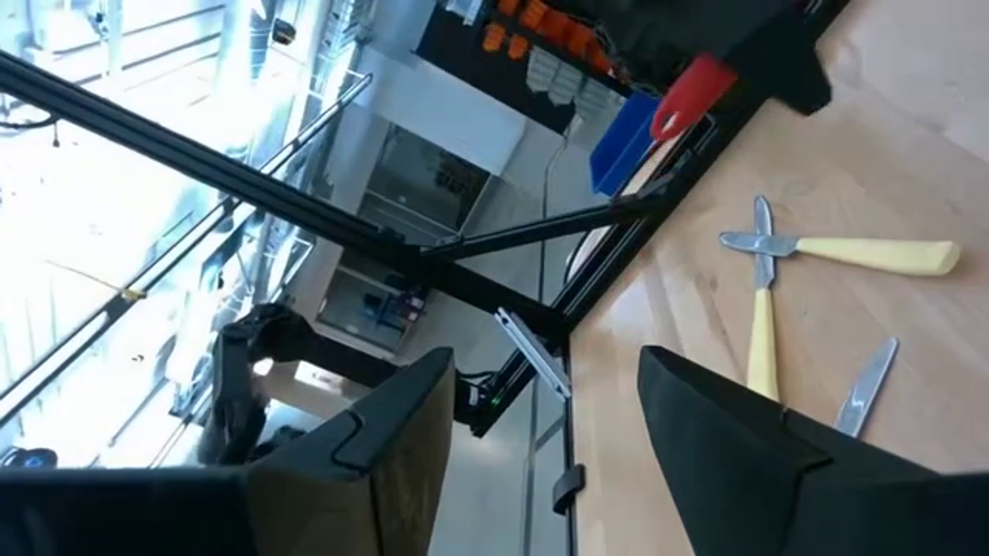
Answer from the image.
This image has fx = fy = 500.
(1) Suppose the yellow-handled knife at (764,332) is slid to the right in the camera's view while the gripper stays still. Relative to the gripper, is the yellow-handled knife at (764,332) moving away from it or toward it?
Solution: Away from it
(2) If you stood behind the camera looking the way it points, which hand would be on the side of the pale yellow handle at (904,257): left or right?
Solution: Right
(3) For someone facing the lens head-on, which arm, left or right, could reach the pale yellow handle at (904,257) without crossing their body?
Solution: Left
